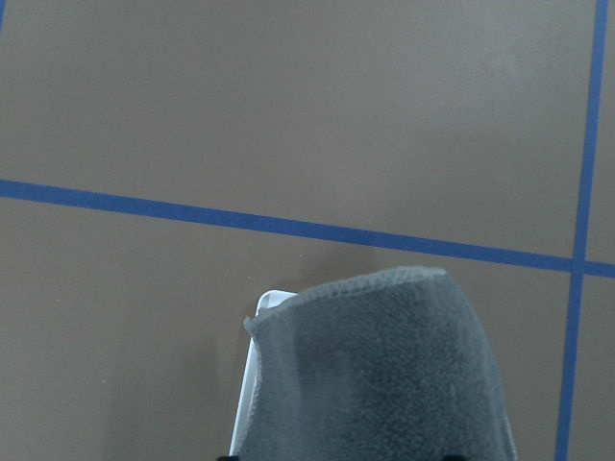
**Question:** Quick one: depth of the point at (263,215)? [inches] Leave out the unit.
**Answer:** 11.3

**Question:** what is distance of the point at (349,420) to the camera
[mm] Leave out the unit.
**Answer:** 167

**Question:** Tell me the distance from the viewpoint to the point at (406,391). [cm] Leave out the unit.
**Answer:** 16.6

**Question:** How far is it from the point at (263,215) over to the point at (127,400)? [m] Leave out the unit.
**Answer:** 0.139

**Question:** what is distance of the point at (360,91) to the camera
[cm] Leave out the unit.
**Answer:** 30.0

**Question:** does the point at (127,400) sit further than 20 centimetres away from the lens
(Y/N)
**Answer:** Y.

